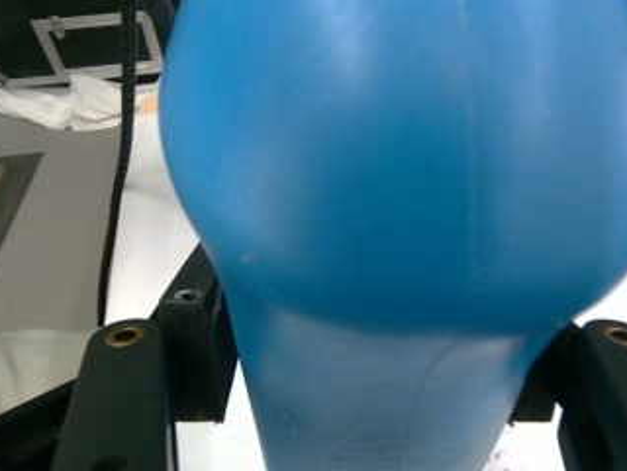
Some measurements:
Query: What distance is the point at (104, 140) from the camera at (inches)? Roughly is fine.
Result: 64 in
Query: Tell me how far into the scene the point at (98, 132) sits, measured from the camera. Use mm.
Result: 1664 mm
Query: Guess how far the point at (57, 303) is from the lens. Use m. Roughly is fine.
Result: 1.11 m
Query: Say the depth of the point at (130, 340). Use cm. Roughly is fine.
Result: 7 cm
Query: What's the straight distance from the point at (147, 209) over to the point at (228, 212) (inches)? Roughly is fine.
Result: 16 in
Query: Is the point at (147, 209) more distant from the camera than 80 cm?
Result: no
